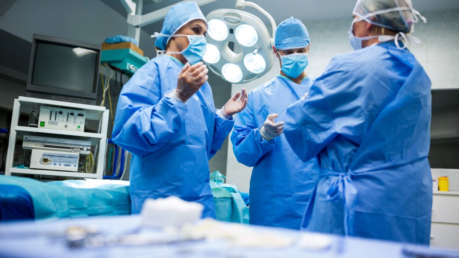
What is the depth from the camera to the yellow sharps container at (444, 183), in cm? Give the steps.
Edges: (443, 176), (443, 191)
True size across the line of sight ≈ 16.2 cm
Apparent size = 191 - 176 = 15 px
Focal length ≈ 380 px
Distance from the camera = focal length × true size / apparent size = 380 × 16.2 / 15 = 410.4 cm
